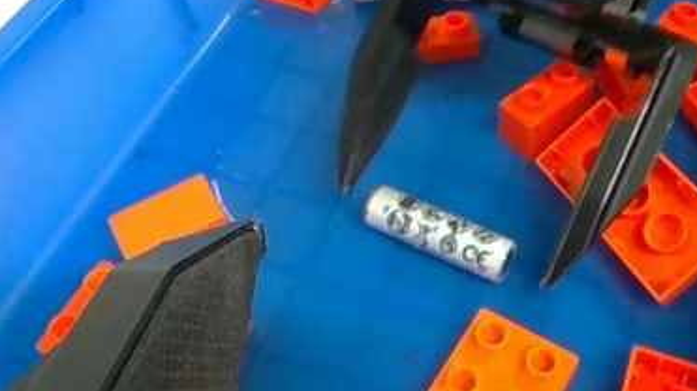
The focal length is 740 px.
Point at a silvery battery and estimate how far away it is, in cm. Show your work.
Position in the image: (438, 232)
Opposite edges: (367, 200), (509, 264)
Apparent size = √((509 - 367)² + (264 - 200)²) = 156 px
Real size ≈ 4.7 cm
Depth = focal length × real size / apparent size = 740 × 4.7 / 156 = 22.3 cm
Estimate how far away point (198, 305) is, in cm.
7.8
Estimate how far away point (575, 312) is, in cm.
20.6
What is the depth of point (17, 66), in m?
0.195
